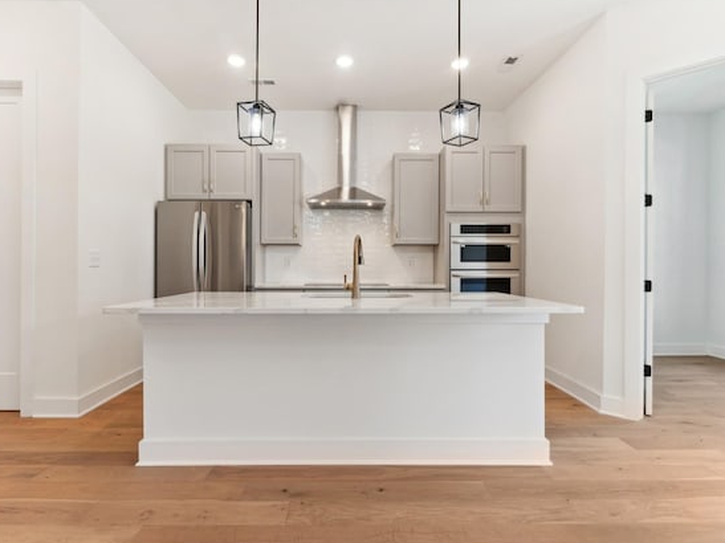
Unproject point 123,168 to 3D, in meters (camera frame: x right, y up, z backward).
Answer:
(-2.03, 0.87, -3.73)

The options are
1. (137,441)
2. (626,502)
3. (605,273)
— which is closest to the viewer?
(626,502)

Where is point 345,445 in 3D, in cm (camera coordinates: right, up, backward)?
(-9, -92, -237)

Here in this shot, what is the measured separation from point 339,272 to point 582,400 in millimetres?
2832

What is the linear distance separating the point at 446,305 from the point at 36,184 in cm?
292

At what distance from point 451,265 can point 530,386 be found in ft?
7.68

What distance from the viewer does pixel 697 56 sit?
2.96m

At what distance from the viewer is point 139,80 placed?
3.99 metres

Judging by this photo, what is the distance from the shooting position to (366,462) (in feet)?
7.72

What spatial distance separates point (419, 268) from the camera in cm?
535

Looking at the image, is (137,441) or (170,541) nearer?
(170,541)

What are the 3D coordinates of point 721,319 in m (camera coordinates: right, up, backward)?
(4.14, -0.56, -5.36)

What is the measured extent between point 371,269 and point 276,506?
3.59m

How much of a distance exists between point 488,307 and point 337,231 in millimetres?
3409

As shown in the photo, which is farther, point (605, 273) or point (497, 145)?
point (497, 145)

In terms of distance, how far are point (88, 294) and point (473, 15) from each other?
348 centimetres

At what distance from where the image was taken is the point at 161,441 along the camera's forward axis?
2.31m

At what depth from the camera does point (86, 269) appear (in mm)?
3168

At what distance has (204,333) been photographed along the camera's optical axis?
91.4 inches

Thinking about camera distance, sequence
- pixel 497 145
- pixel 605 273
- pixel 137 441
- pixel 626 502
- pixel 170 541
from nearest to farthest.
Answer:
pixel 170 541 → pixel 626 502 → pixel 137 441 → pixel 605 273 → pixel 497 145

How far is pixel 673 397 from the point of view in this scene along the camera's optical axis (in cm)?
370

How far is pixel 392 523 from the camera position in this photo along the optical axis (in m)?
1.81

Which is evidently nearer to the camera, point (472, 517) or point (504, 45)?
point (472, 517)
